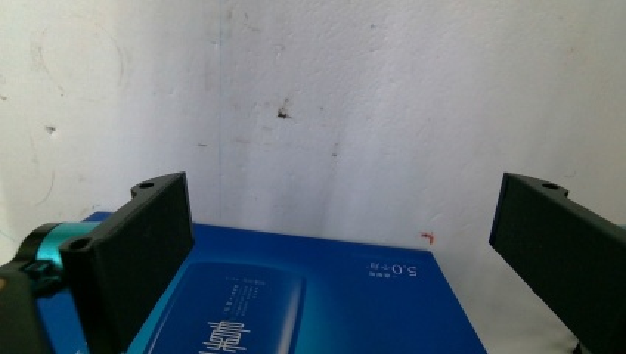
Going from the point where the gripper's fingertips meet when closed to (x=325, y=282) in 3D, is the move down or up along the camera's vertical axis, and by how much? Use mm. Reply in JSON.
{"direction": "down", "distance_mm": 54}

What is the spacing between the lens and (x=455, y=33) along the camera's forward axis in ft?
0.62

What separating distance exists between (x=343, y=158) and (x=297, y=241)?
0.219 ft

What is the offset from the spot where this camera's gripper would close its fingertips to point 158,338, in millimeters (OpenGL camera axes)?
(-76, -62, -22)

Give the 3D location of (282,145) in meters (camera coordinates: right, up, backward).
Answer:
(-0.020, 0.021, -0.211)

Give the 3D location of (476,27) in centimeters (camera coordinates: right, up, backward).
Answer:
(9.6, 8.8, -18.7)

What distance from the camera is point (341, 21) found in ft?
0.61

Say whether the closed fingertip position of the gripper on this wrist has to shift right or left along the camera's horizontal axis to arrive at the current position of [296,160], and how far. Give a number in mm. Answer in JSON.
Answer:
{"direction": "left", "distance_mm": 21}

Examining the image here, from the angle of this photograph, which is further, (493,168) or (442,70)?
(493,168)

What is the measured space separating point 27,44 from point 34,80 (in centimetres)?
2.1

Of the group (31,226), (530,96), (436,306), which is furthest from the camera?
(31,226)

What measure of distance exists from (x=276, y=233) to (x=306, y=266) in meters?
0.04

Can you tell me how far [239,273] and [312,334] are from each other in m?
0.06

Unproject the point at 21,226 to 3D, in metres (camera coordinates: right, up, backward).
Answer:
(-0.216, -0.037, -0.235)

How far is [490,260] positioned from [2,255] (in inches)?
14.61

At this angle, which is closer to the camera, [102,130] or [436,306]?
[436,306]

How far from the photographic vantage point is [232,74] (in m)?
0.20

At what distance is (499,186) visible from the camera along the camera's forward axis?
0.719 feet

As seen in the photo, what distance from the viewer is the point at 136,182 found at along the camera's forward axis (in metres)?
0.22

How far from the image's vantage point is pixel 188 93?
0.659 ft

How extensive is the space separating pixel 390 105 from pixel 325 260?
0.351ft

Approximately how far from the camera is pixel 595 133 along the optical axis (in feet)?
0.68

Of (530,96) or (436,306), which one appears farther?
(530,96)

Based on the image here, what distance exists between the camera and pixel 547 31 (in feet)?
0.61

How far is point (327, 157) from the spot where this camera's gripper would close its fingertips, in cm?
10.2

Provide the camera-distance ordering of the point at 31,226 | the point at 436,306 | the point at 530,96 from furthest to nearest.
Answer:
1. the point at 31,226
2. the point at 530,96
3. the point at 436,306

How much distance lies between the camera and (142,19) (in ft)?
0.61
